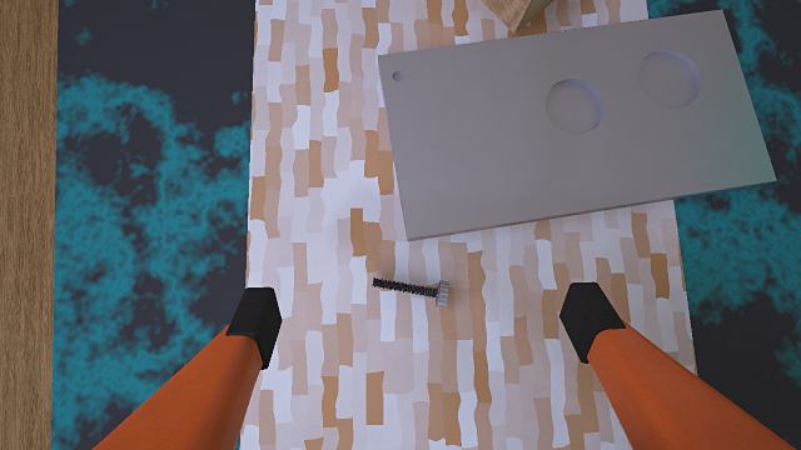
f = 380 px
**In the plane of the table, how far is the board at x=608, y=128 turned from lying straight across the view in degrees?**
~9°

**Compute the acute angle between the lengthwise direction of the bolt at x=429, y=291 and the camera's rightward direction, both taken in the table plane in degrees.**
~10°

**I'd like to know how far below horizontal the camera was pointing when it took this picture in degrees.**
~81°

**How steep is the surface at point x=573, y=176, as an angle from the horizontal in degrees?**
~0°

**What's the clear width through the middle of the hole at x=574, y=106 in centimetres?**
~3.4 cm

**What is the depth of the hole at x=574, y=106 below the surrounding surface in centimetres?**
~0.4 cm

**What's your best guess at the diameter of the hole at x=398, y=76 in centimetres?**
~0.7 cm

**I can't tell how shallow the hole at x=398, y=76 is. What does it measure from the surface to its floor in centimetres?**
~0.3 cm

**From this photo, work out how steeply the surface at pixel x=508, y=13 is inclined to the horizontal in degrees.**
~90°

